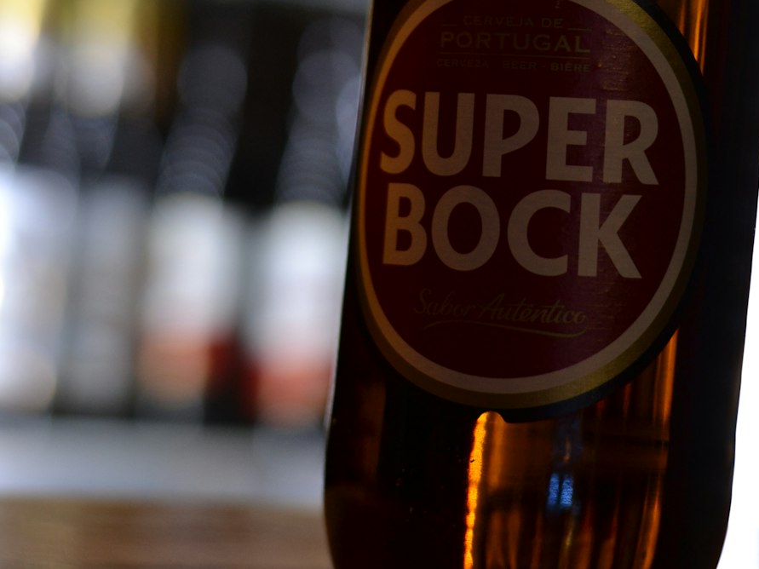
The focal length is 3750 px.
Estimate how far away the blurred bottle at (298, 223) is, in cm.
189.9
